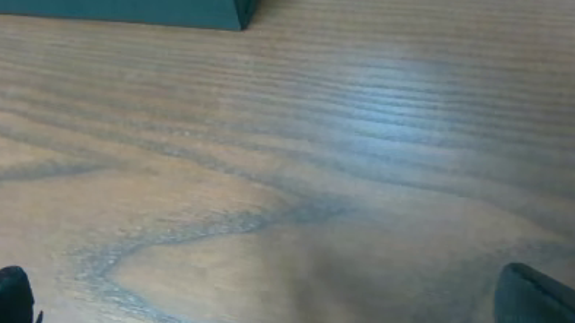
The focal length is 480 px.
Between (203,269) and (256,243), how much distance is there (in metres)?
0.02

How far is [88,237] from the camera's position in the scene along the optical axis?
198 millimetres

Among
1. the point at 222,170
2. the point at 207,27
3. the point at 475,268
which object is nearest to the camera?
the point at 475,268

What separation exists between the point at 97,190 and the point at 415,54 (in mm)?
158

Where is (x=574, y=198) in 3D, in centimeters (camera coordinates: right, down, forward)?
(10.8, 1.4, 18.7)

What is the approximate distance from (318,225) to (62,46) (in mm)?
172

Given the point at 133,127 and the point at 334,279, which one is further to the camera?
the point at 133,127

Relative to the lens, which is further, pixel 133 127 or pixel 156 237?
pixel 133 127

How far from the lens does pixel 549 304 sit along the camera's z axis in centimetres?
8.3

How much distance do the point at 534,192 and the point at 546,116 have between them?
36 millimetres

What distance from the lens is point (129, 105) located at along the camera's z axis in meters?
0.23

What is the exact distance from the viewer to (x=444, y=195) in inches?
7.56

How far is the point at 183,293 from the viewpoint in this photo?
0.606 ft

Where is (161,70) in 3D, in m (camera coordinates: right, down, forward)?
(-0.064, -0.046, 0.233)

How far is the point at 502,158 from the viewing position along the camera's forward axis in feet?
0.64

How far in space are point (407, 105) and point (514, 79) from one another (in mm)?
48

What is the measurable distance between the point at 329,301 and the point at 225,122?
3.56 inches

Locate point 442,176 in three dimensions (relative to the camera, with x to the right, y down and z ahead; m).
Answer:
(0.062, 0.006, 0.195)

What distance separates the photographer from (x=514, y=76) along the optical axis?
0.21 meters

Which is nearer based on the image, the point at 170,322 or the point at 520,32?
the point at 170,322

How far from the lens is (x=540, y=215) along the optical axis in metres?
0.18

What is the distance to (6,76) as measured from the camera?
0.796 ft

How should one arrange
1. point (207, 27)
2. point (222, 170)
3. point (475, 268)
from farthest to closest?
point (207, 27) → point (222, 170) → point (475, 268)
